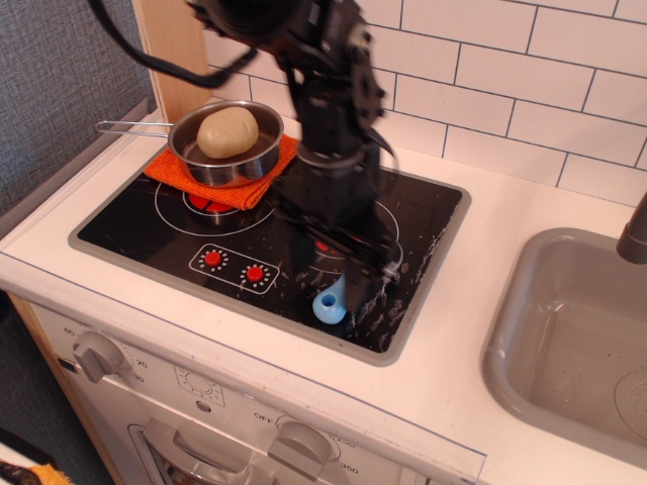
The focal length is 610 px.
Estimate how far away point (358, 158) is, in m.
0.36
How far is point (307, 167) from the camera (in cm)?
37.0
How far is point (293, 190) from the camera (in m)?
0.41
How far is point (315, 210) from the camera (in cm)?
38.5
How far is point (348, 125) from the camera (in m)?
0.35
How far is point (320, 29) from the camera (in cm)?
28.0
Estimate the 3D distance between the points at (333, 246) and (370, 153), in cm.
6.7
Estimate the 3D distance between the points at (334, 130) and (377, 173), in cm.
5.7
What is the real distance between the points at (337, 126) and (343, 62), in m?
0.05
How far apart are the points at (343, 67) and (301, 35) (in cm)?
4.0
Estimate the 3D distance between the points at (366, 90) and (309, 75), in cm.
4.0
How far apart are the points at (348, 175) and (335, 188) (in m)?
0.01
